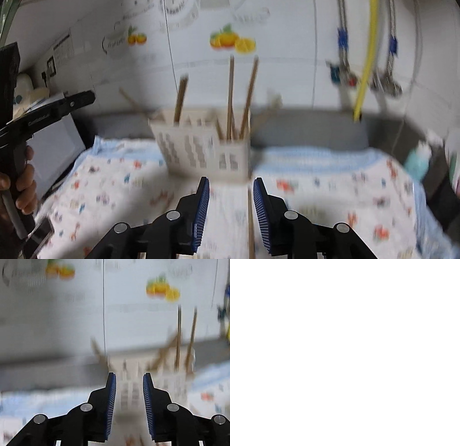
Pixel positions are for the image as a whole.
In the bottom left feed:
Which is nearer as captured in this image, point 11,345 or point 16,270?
point 16,270

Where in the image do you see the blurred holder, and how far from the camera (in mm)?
(168, 379), 289 mm

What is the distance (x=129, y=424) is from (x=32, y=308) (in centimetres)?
34.5

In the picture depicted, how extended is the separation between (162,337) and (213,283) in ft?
0.764

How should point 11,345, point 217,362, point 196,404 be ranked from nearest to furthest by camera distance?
point 11,345
point 196,404
point 217,362

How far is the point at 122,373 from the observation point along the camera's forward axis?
33.8 cm

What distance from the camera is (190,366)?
0.337 meters

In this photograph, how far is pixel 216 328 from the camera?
0.450 m

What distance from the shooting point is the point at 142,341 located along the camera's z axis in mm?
411

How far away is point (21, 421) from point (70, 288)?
1.147 feet

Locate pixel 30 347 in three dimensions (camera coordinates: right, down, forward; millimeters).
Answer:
(-212, -9, 352)

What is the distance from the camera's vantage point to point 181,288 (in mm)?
355

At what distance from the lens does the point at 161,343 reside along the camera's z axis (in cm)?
42.8

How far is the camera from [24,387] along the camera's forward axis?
0.373 metres

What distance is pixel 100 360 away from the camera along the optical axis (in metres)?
0.378

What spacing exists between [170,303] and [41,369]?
1.205 feet

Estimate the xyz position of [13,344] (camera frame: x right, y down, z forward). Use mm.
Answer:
(-260, -15, 336)

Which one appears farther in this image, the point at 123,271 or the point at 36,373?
the point at 36,373
